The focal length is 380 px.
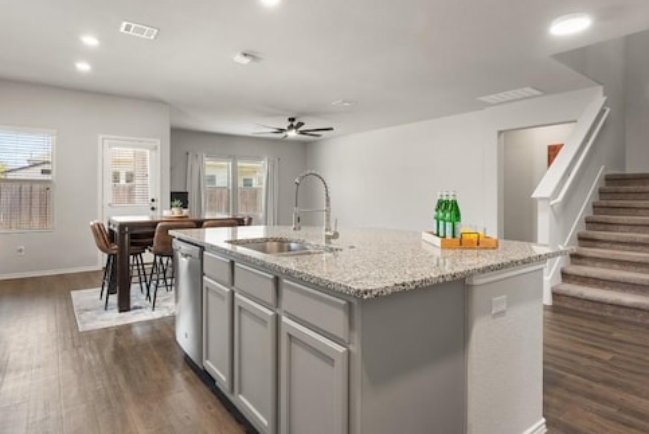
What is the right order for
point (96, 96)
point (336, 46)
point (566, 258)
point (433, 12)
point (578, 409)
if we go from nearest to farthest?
1. point (578, 409)
2. point (433, 12)
3. point (336, 46)
4. point (566, 258)
5. point (96, 96)

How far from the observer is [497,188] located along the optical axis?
6.06 meters

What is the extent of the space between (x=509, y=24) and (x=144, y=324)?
13.5 ft

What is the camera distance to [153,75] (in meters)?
4.51

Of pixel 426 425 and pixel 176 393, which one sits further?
pixel 176 393

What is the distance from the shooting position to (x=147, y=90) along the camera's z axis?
5.19m

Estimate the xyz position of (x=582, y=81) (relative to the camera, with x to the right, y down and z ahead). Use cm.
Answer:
(324, -171, 479)

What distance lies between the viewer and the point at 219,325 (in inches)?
82.7

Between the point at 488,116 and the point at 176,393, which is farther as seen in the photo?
the point at 488,116

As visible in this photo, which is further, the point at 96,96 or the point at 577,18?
the point at 96,96

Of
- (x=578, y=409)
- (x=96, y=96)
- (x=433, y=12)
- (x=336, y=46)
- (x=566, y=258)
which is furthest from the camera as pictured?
(x=96, y=96)

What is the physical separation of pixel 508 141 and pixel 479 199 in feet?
5.13

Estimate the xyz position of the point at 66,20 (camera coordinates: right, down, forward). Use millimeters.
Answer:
(-2184, -1663, 3038)

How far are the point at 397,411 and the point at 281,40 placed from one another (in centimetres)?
324

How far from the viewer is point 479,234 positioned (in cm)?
198

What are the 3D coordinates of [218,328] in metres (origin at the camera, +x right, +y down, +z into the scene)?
(-0.60, 0.63, 2.12)

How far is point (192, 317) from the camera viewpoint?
246 centimetres

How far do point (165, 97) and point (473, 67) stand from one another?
14.0ft

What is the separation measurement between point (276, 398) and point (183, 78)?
13.8 ft

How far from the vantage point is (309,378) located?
4.62 feet

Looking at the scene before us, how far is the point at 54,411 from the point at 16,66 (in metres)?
4.18

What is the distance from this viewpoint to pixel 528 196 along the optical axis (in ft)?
24.0

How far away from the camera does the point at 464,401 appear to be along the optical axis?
154cm
